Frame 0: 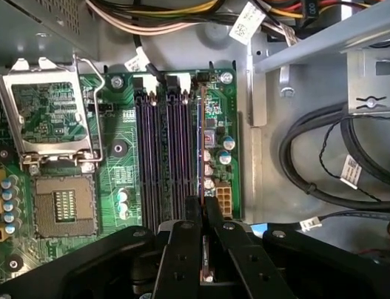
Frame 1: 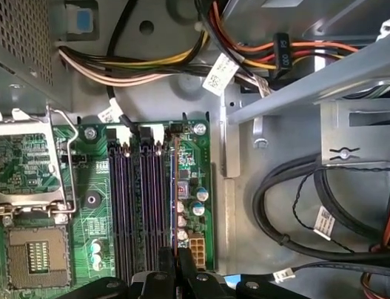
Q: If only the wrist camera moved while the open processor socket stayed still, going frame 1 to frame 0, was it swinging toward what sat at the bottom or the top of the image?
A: the bottom
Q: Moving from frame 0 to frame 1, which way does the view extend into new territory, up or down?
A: up
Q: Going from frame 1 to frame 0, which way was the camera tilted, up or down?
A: down
